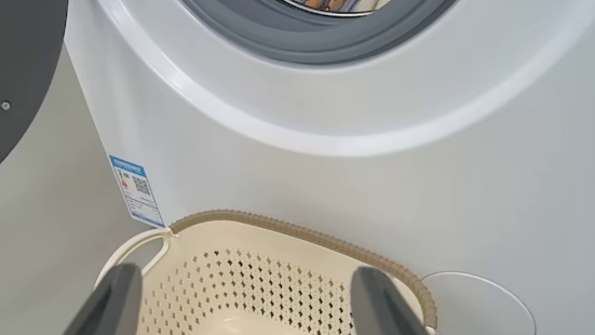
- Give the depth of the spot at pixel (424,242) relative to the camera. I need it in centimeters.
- 45.9 cm, roughly.
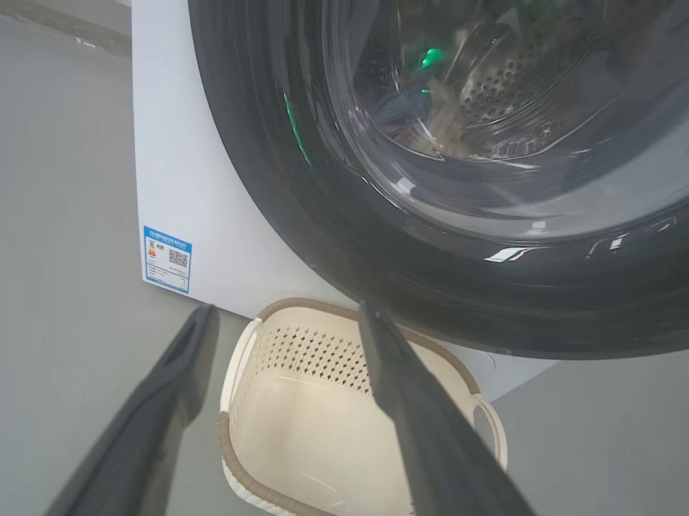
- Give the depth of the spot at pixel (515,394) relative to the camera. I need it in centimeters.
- 61.8 cm, roughly.
